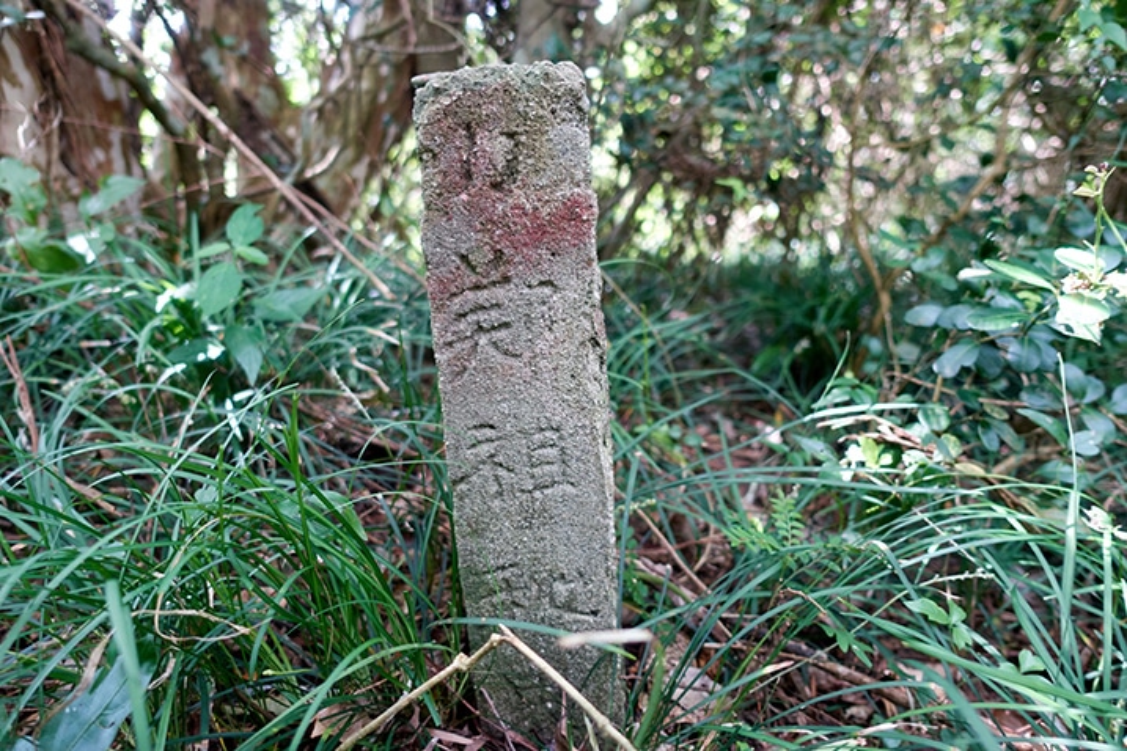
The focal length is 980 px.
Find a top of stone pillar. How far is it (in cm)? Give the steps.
Pixel: (510, 120)
Opposite edges: (418, 131), (587, 126)
Size in pixels = √((587 − 418)² + (131 − 126)²) = 169 px
Actual size ≈ 13.8 cm
Depth = focal length × actual size ÷ size in pixels = 980 × 13.8 ÷ 169 = 80.0 cm
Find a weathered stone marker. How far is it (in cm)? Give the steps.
Pixel: (524, 370)
Opposite edges: (495, 68), (547, 732)
Size in pixels = √((547 − 495)² + (732 − 68)²) = 666 px
Actual size ≈ 57.3 cm
Depth = focal length × actual size ÷ size in pixels = 980 × 57.3 ÷ 666 = 84.3 cm
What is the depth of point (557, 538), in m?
0.868
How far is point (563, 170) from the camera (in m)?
0.810
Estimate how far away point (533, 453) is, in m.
0.852
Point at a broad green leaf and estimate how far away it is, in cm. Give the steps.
Pixel: (997, 319)
Opposite edges: (967, 319), (1028, 319)
Size in pixels = 1028 − 967 = 61 px
Actual size ≈ 6.8 cm
Depth = focal length × actual size ÷ size in pixels = 980 × 6.8 ÷ 61 = 109.2 cm
